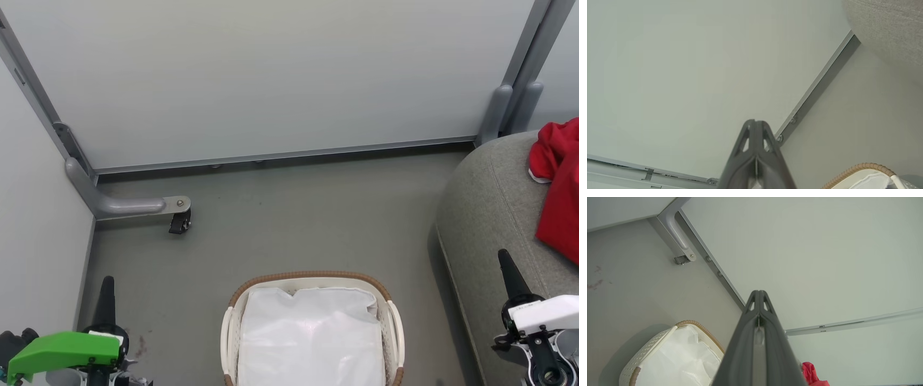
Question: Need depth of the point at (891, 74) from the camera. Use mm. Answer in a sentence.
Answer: Relative to the camera, the point at (891, 74) sits at a depth of 564 mm.

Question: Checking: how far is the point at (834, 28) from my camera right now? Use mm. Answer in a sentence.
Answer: The point at (834, 28) appears at a camera distance of 650 mm.

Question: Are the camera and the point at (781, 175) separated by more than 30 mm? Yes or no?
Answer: yes

